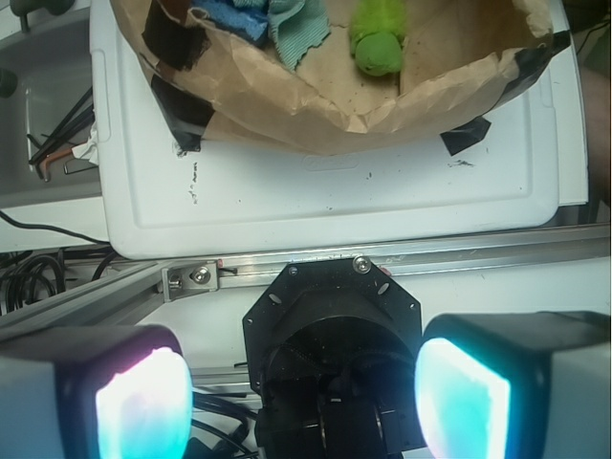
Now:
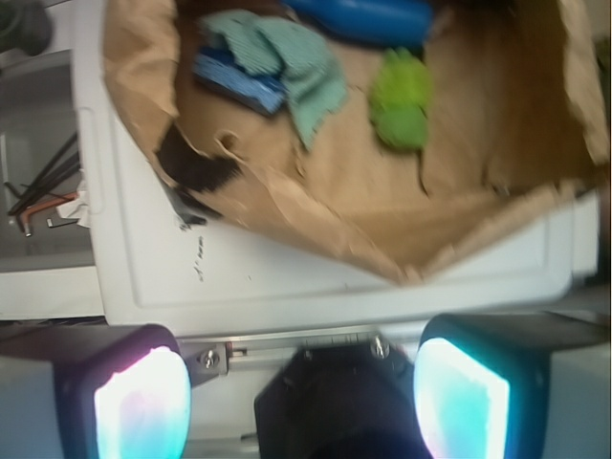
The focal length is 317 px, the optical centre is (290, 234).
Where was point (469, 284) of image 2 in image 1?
[452, 207]
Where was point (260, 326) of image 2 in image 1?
[249, 247]
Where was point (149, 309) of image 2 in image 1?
[148, 229]
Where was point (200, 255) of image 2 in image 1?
[194, 180]
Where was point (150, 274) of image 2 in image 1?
[150, 197]
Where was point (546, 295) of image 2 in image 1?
[533, 220]
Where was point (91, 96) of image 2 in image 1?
[104, 39]
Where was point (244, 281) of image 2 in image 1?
[234, 203]
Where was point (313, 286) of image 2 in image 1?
[298, 207]
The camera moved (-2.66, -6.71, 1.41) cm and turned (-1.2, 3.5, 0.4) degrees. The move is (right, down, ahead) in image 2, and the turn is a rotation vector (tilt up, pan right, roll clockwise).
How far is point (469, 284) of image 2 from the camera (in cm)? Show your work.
Match in image 1: (452, 207)
Lens distortion: small
With the camera's turn undone = (452, 207) rotated by (1.2, -3.5, -0.4) degrees = (428, 200)
Shift in y = 200 - 284 = -84 px
Pixels from centre = 200 - 234 = -34 px
Depth = (focal length · move down - pixels from centre · move ahead) / shift = (317 · (-6.71) - (-34) · 1.41) / (-84) = (-2127.07 - (-47.94)) / (-84) = -2079.13 / (-84) = 24.8 cm
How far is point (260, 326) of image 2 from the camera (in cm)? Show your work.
Match in image 1: (249, 247)
Lens distortion: small
With the camera's turn undone = (249, 247) rotated by (1.2, -3.5, -0.4) degrees = (229, 241)
Shift in y = 241 - 326 = -85 px
Pixels from centre = 241 - 234 = 7 px
Depth = (focal length · move down - pixels from centre · move ahead) / shift = (317 · (-6.71) - 7 · 1.41) / (-85) = (-2127.07 - 9.87) / (-85) = -2136.94 / (-85) = 25.1 cm
